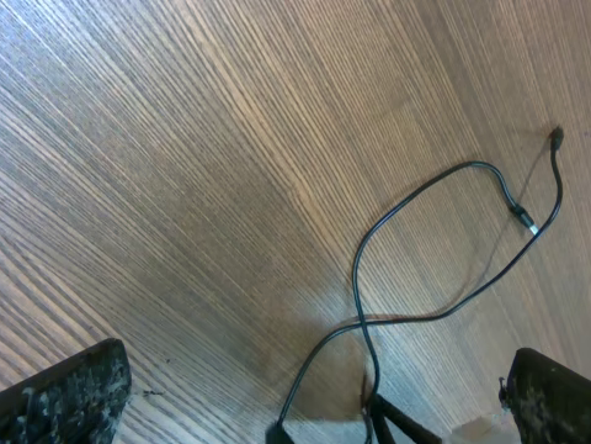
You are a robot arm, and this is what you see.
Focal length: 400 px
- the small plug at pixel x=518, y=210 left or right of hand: Right.
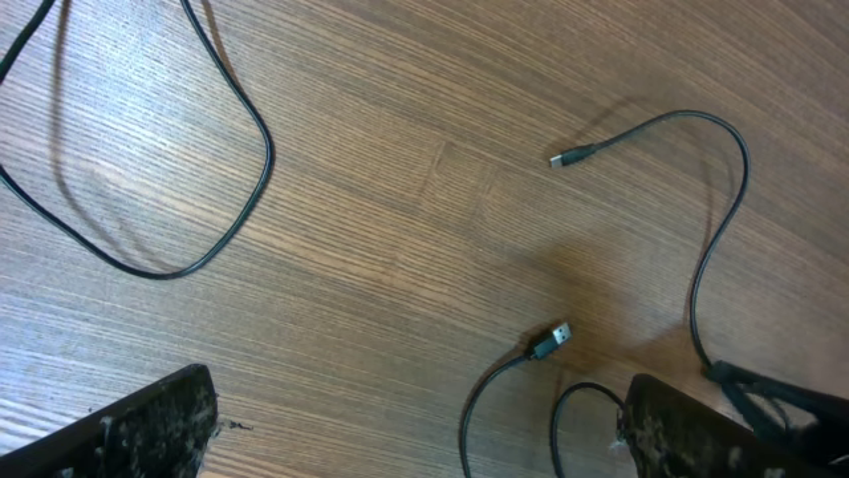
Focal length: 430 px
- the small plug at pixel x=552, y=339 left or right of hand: Right.
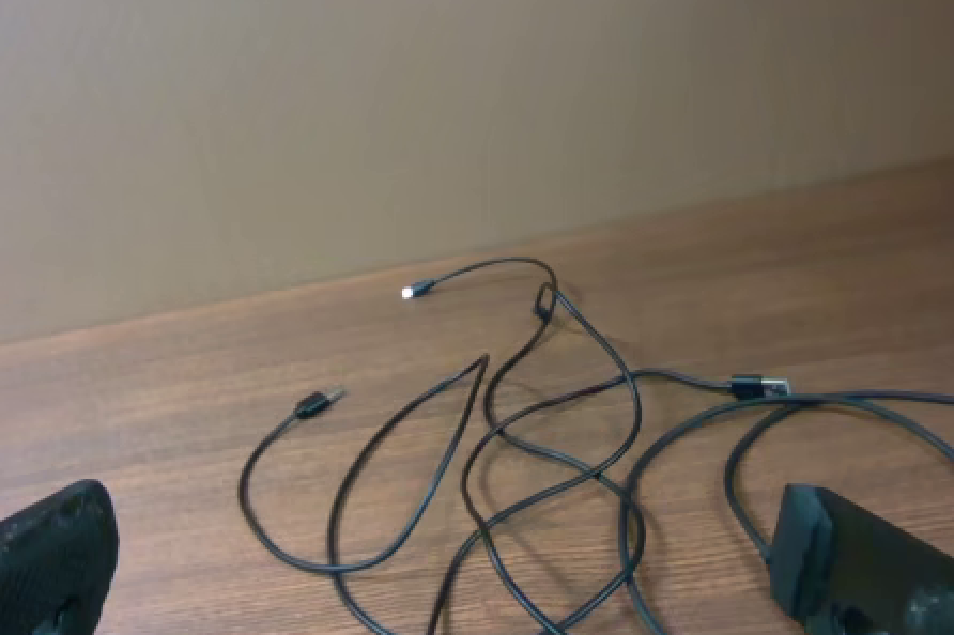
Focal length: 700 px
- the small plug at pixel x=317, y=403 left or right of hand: Left.
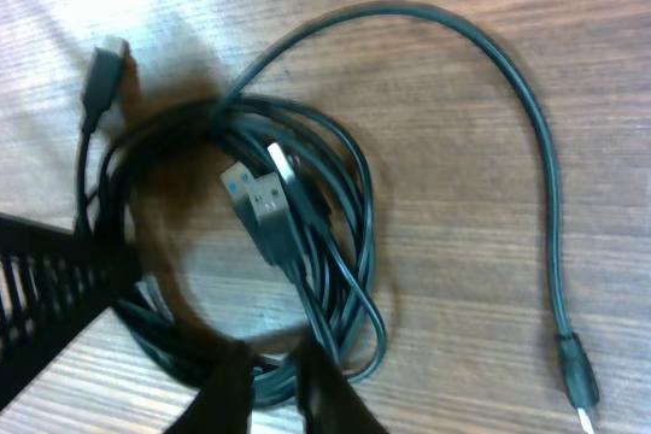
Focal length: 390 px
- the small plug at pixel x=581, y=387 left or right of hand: Right.
